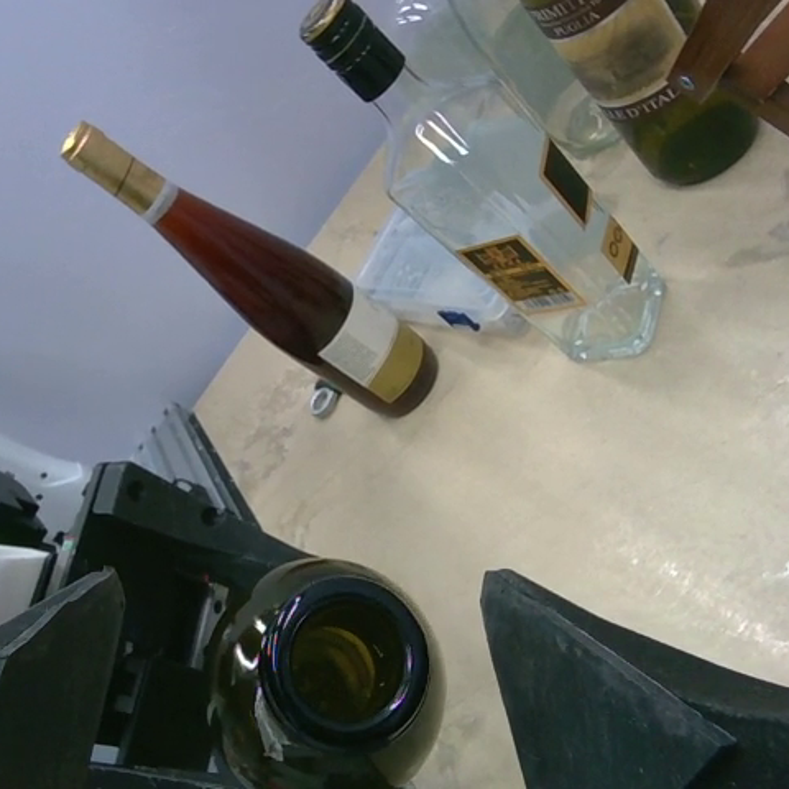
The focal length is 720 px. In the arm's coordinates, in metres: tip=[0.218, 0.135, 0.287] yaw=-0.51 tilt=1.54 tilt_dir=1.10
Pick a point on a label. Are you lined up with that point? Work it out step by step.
Label: at (507, 258)
Going straight down, the gripper lands: below the picture
Error right in the picture ≈ 0.009 m
Error up in the picture ≈ 0.262 m
Picture right, in the arm's axes = (cos(yaw), sin(yaw)) = (cos(-0.51), sin(-0.51)) = (0.873, -0.488)
Picture up, in the arm's axes = (-sin(yaw), cos(yaw)) = (0.488, 0.873)
Move = error right × picture right + error up × picture up = 0.009 × (0.873, -0.488) + 0.262 × (0.488, 0.873) = (0.136, 0.224) m
Target = tip + move = (0.218, 0.135) + (0.136, 0.224) = (0.354, 0.359) m
Length of the move = √(0.136² + 0.224²) = 0.262 m
Lined up (within 0.02 m)? 0.262 ≥ 0.02, so no
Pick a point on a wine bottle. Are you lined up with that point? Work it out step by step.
Wine bottle: at (617, 40)
Going straight down, the gripper lands: below the picture
Error right in the picture ≈ 0.117 m
Error up in the picture ≈ 0.353 m
Picture right, in the arm's axes = (cos(yaw), sin(yaw)) = (cos(-0.51), sin(-0.51)) = (0.873, -0.488)
Picture up, in the arm's axes = (-sin(yaw), cos(yaw)) = (0.488, 0.873)
Move = error right × picture right + error up × picture up = 0.117 × (0.873, -0.488) + 0.353 × (0.488, 0.873) = (0.274, 0.251) m
Target = tip + move = (0.218, 0.135) + (0.274, 0.251) = (0.492, 0.386) m
Length of the move = √(0.274² + 0.251²) = 0.372 m
Lined up (within 0.02 m)? 0.372 ≥ 0.02, so no
